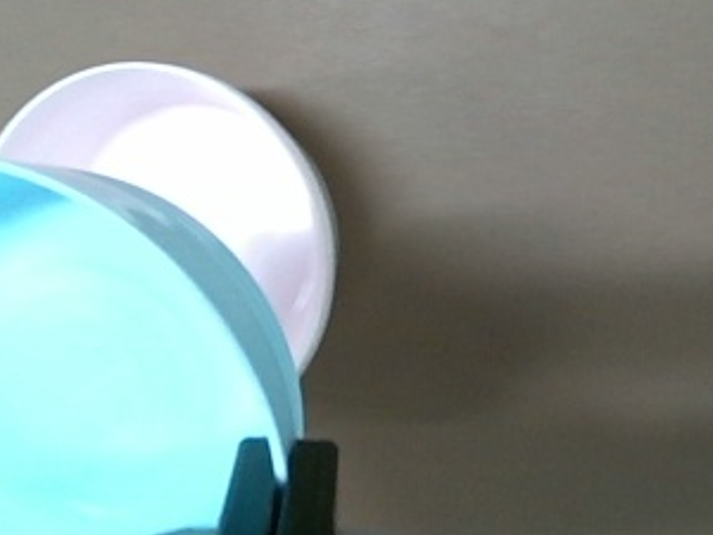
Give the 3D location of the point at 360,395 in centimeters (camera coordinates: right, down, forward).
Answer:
(0.1, 4.4, 33.0)

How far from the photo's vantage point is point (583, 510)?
316 millimetres

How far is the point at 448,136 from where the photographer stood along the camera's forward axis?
1.012 ft

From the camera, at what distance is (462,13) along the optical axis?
301 millimetres

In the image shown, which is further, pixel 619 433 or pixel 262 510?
pixel 619 433

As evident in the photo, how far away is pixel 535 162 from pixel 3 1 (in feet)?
0.691

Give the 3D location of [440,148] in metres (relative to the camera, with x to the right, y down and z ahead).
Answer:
(0.029, -0.041, 0.310)

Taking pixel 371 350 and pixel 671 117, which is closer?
pixel 671 117

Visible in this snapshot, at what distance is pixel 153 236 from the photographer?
0.151 metres

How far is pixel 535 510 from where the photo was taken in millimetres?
320

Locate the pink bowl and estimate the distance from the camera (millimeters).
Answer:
(191, 170), 327 millimeters

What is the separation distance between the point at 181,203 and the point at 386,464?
117mm

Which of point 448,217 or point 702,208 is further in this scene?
point 448,217

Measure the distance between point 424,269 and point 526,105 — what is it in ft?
0.215

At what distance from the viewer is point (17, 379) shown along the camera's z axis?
8.16 inches

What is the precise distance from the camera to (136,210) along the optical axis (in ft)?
0.513

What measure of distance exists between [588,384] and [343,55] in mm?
137

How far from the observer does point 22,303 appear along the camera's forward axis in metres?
0.203
